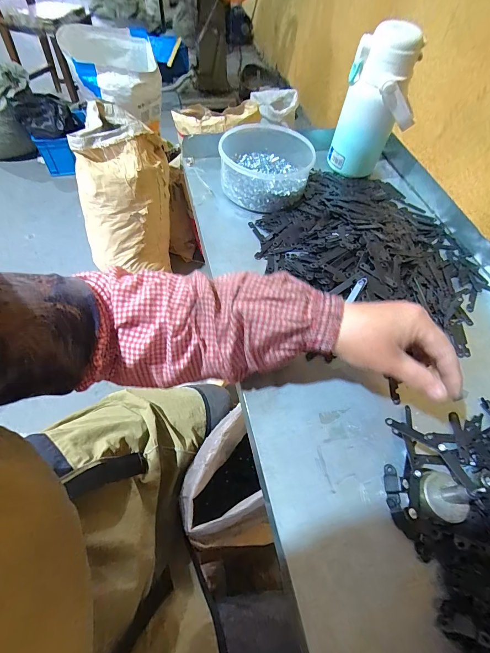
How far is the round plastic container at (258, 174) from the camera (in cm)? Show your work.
Edge pixels: (220, 163), (315, 163)
Physical span ≈ 15.9 cm
Span in the image = 315 - 220 = 95 px
Focal length ≈ 310 px
Depth = focal length · physical span / span in the image = 310 · 15.9 / 95 = 51.9 cm
